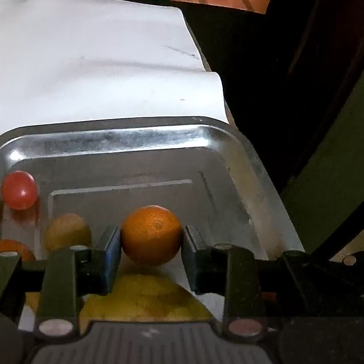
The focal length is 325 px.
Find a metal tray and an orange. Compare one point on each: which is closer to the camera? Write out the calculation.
Metal tray: at (248, 167), depth ≈ 23.6 cm
Orange: at (151, 234), depth ≈ 15.1 cm
Comparison: 15.1 < 23.6
Closer to the camera: orange
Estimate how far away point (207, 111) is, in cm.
30.4
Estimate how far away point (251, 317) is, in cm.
6.1
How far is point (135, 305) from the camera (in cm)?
11.9
